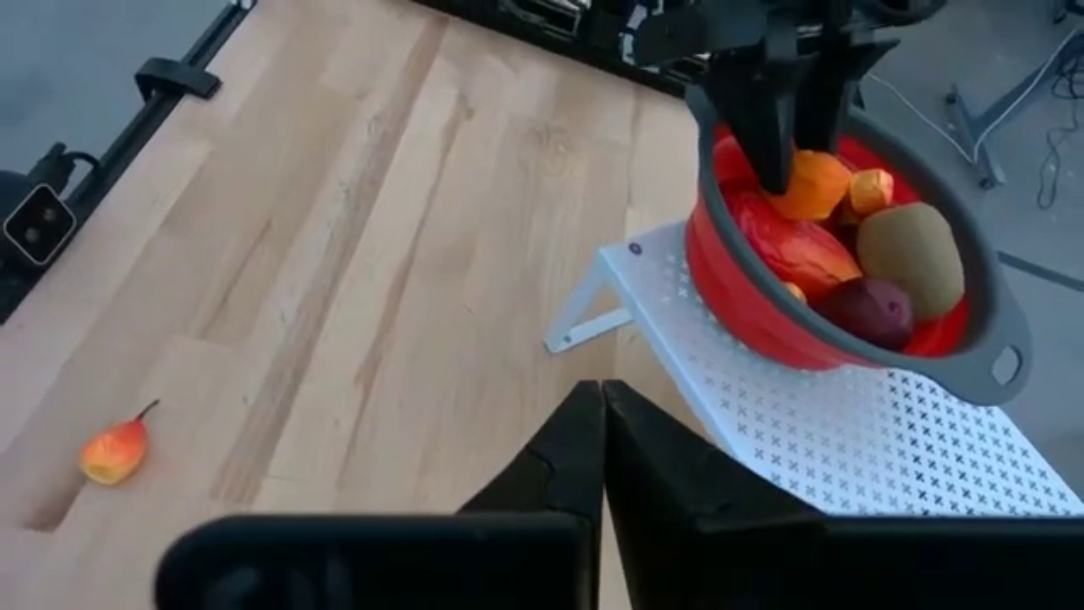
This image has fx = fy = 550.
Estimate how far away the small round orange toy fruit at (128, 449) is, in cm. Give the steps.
True size: about 2.6 cm
Endpoints: (115, 428), (138, 465)
Size in the image = sqrt((138 - 115)^2 + (465 - 428)^2) = 44 px
Depth = focal length * true size / size in the image = 550 * 2.6 / 44 = 32.5 cm
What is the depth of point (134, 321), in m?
0.371
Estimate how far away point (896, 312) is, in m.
0.276
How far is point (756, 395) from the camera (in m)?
0.325
